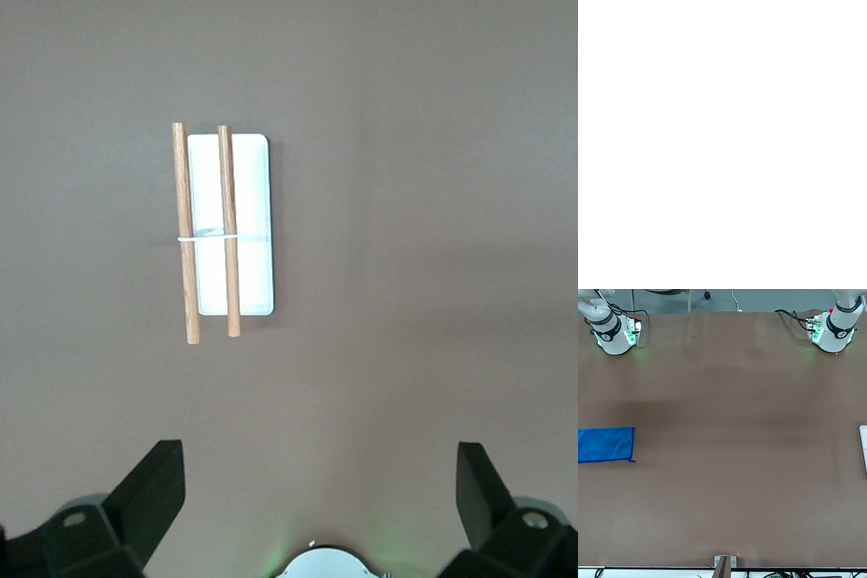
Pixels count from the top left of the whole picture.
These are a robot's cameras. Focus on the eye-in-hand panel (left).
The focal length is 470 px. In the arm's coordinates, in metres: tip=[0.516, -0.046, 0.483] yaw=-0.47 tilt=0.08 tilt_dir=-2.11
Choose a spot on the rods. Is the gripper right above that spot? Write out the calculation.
Rods: pixel (184, 230)
Going straight down, the gripper lands at: (343, 281)
Gap right in the image ≈ -0.178 m
Gap up in the image ≈ 0.076 m
Image right, in the arm's axes = (cos(yaw), sin(yaw)) = (cos(-0.47), sin(-0.47)) = (0.892, -0.453)
Image up, in the arm's axes = (-sin(yaw), cos(yaw)) = (0.453, 0.892)
Move = gap right * image right + gap up * image up = -0.178 * (0.892, -0.453) + 0.076 * (0.453, 0.892) = (-0.124, 0.148) m
Target = tip + move = (0.516, -0.046) + (-0.124, 0.148) = (0.392, 0.102) m
Length of the move = sqrt((-0.124)^2 + 0.148^2) = 0.193 m
Lined up (within 0.02 m)? 0.193 >= 0.02, so no
